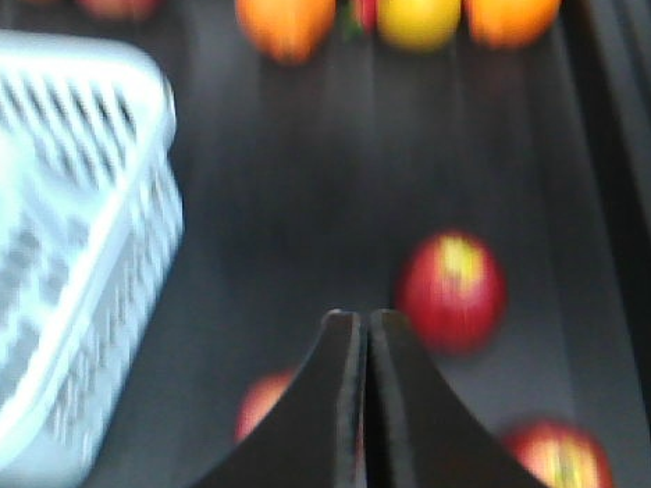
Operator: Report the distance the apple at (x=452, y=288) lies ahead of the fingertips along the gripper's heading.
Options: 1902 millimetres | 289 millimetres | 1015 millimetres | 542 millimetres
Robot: 289 millimetres
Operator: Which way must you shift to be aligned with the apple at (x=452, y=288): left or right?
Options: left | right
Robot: right
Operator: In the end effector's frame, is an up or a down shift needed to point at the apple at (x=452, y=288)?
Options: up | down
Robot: down
